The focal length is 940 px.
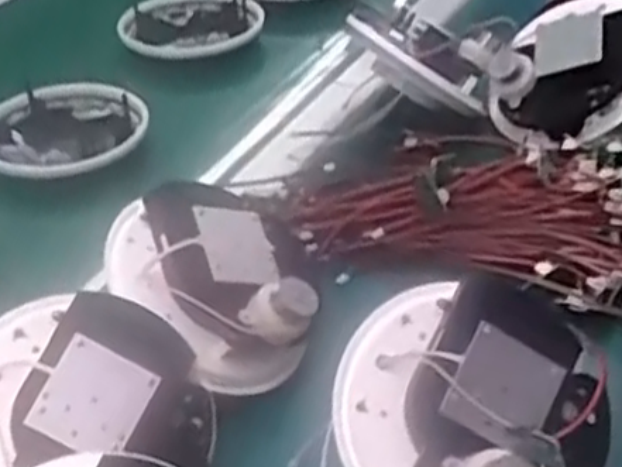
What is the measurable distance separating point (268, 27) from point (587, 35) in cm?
32.6

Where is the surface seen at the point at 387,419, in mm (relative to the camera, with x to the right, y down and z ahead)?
(35, 85, 426)

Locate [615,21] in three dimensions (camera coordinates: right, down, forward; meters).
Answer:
(0.209, -0.145, 0.680)

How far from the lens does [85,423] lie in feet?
1.336

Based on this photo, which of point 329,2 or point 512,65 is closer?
point 512,65

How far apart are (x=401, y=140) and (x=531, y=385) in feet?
1.033

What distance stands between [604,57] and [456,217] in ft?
0.564

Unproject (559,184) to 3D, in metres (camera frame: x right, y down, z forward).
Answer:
(0.154, -0.030, 0.605)

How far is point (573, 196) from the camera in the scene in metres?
0.596

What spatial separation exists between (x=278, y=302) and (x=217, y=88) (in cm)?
52.3

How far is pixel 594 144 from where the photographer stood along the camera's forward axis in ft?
2.161

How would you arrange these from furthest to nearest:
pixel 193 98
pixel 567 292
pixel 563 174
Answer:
pixel 193 98 → pixel 563 174 → pixel 567 292

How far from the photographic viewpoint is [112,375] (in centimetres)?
41.7

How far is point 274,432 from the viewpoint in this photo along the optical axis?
0.505 meters

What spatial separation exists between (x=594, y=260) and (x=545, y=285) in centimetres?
3.2

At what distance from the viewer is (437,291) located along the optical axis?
0.450 metres

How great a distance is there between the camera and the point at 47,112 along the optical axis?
0.756 meters

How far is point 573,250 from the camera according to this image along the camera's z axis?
1.870ft

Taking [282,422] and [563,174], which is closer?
[282,422]

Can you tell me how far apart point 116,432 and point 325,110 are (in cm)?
44.8

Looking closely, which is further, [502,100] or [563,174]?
[502,100]

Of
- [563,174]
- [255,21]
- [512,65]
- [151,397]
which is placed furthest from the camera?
[255,21]

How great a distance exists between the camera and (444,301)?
44.6 centimetres
